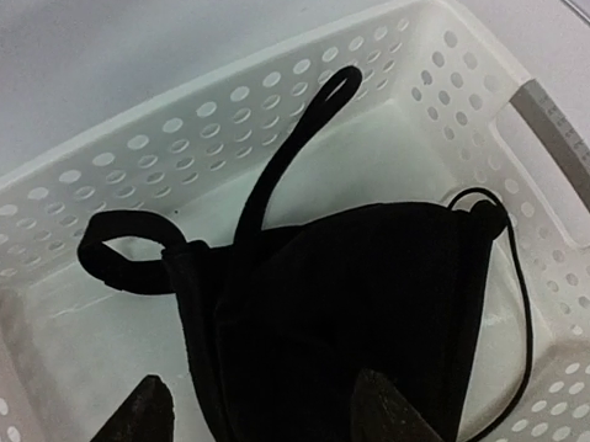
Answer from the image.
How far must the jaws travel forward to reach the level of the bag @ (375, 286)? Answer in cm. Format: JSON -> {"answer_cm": 6.4}
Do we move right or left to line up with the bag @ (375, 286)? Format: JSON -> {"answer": "right"}
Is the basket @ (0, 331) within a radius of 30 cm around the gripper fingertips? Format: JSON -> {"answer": true}
